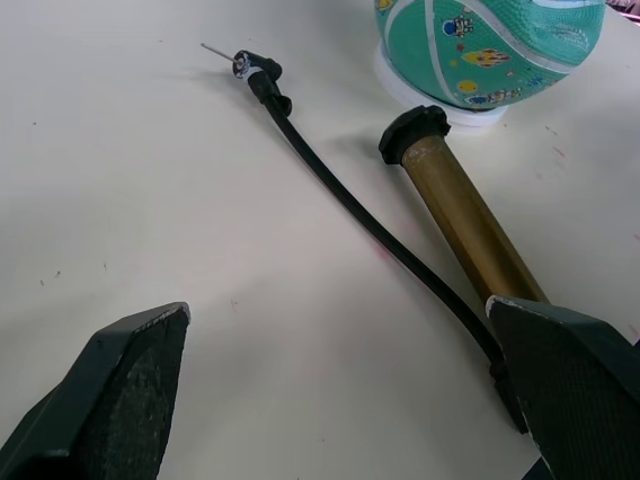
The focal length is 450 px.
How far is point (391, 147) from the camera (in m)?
0.255
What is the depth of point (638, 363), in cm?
6.5
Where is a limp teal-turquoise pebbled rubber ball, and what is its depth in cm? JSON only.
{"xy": [486, 53], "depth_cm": 25.9}
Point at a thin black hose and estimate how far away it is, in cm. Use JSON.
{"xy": [449, 298], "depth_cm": 21.4}
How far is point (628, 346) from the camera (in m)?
0.068
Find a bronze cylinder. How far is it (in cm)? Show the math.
Position in the image: (494, 265)
Edge pixels: (448, 242), (491, 215)
Apparent size = √((491 − 448)² + (242 − 215)²) = 51 px
True size ≈ 2.6 cm
Depth = focal length × true size / apparent size = 450 × 2.6 / 51 = 22.9 cm
